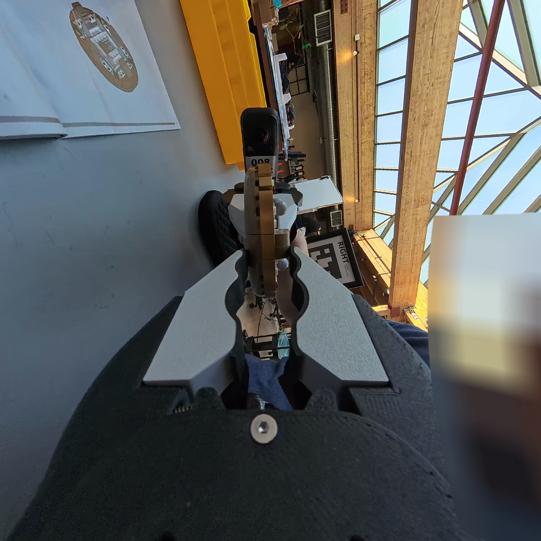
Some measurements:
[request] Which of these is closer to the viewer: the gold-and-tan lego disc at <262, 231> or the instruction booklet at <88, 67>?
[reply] the gold-and-tan lego disc
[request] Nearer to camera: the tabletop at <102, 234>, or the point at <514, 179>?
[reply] the tabletop at <102, 234>
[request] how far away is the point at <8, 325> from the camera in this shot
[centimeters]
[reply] 9.9 centimeters
